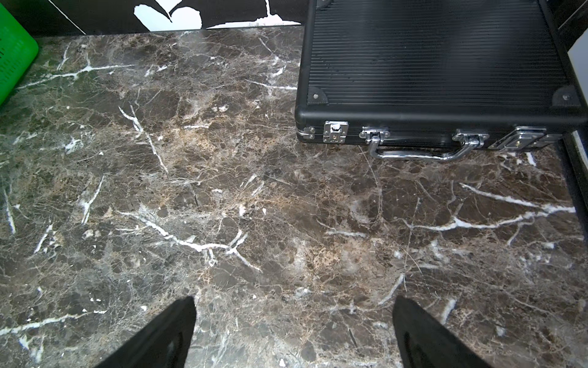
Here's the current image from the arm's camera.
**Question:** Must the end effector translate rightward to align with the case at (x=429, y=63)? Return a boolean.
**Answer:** True

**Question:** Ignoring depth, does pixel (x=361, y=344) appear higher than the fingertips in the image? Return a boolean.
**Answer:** False.

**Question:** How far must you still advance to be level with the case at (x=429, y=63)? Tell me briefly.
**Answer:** 21.8 cm more.

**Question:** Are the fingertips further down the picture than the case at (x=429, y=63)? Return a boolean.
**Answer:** True.

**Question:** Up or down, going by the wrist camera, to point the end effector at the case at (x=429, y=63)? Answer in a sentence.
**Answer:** Camera frame says up.

